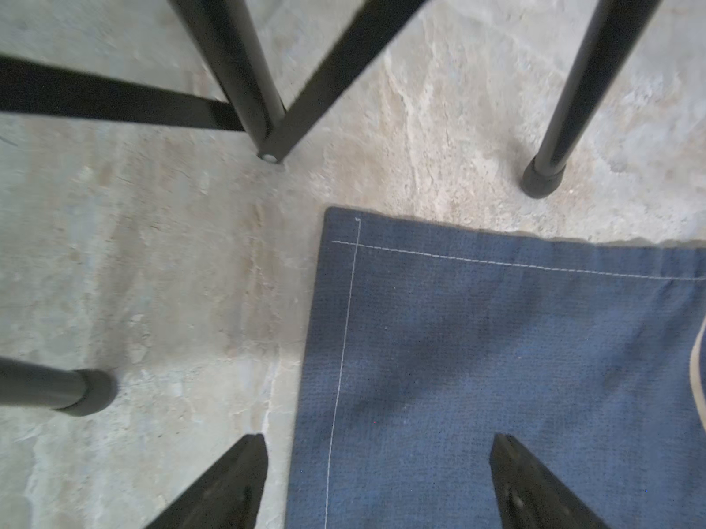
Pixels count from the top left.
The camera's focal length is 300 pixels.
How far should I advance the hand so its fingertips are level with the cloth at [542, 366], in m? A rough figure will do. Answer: Around 0.06 m forward.
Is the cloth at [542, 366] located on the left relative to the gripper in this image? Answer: no
